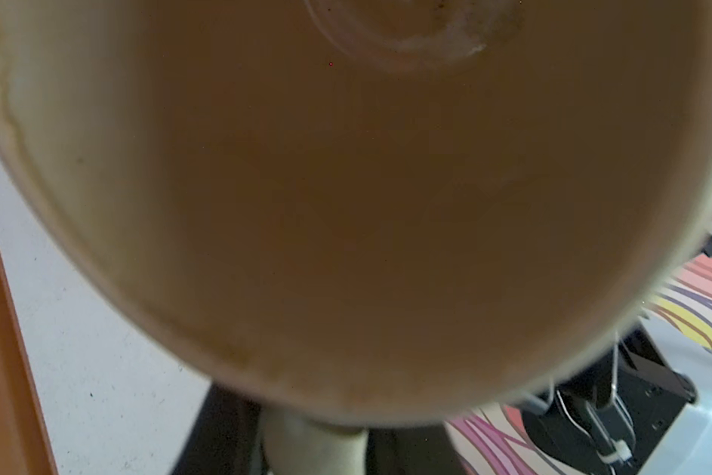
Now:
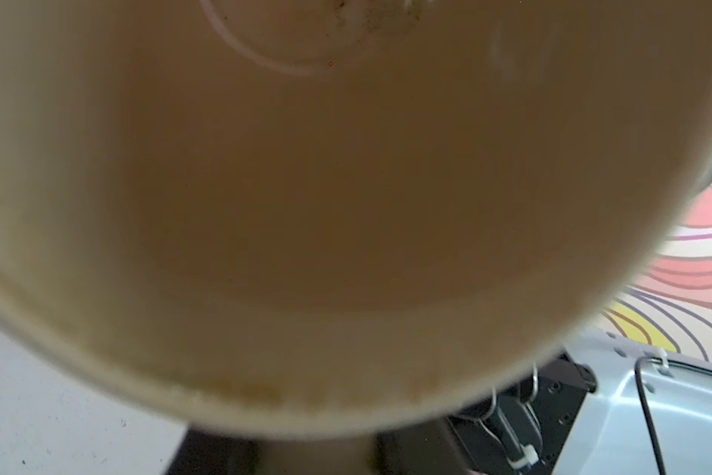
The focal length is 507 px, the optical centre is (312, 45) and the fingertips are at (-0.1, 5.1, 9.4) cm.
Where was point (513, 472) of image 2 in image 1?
[602, 466]
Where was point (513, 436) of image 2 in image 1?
[604, 431]
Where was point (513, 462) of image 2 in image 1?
[603, 456]
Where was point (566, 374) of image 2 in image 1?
[665, 380]
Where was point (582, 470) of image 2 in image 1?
out of view
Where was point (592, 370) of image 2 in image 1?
[692, 381]
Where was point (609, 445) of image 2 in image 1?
[701, 460]
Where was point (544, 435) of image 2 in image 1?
[637, 435]
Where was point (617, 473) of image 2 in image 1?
out of view
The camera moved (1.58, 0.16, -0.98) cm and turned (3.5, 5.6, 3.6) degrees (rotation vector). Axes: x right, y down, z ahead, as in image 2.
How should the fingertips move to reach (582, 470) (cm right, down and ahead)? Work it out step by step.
Same point in image 1: out of view, so can't triangulate
Depth by eye ≈ 24.6 cm
Right of the camera ≈ 13.1 cm
Down from the camera ≈ 19.3 cm
Offset = (right, down, depth) - fingertips = (13.1, 19.3, 24.6) - (-0.1, 5.1, 9.4) = (13.2, 14.2, 15.2) cm
If I closed now, would that point be between the fingertips? no
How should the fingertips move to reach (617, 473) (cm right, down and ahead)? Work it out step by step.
Same point in image 1: out of view, so can't triangulate
Depth by eye ≈ 25.0 cm
Right of the camera ≈ 15.1 cm
Down from the camera ≈ 19.8 cm
Offset = (right, down, depth) - fingertips = (15.1, 19.8, 25.0) - (-0.1, 5.1, 9.4) = (15.2, 14.7, 15.6) cm
If I closed now, would that point be between the fingertips? no
